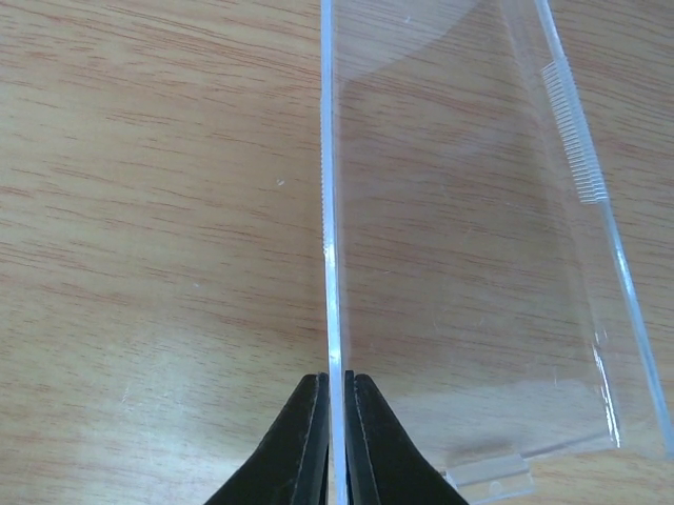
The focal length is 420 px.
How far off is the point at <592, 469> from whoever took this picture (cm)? About 11.2 centimetres from the camera.
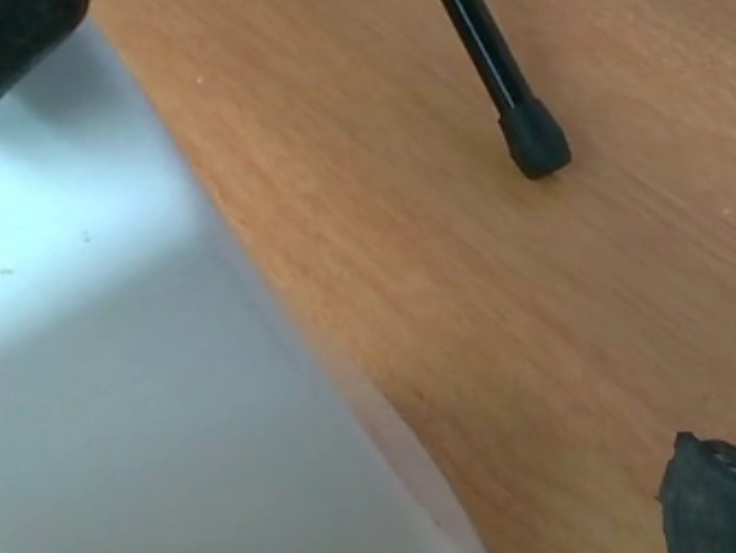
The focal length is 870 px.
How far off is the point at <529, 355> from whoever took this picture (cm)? About 27.0 centimetres from the camera.
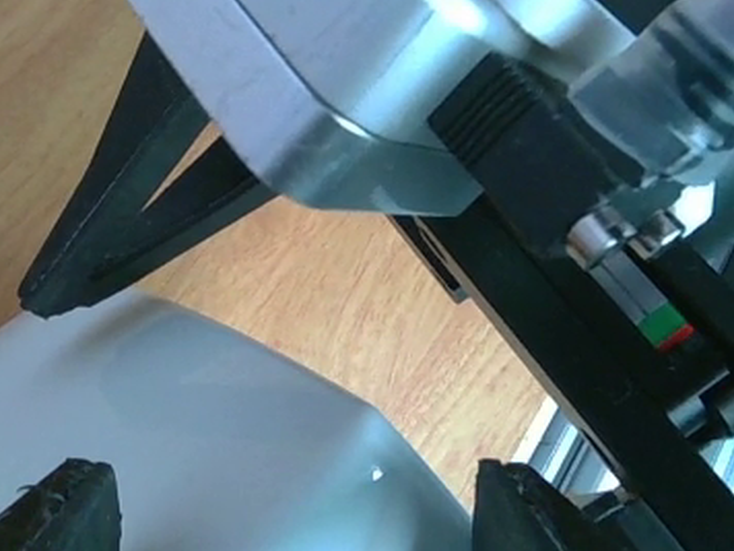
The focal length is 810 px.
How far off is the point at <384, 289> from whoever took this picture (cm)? About 32.6 centimetres from the camera.
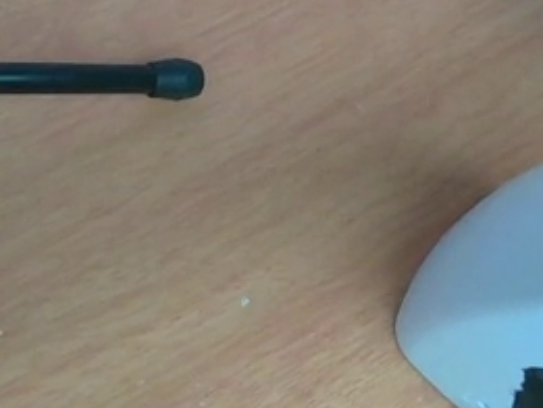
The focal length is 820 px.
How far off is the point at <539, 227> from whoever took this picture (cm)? About 27.6 centimetres from the camera.
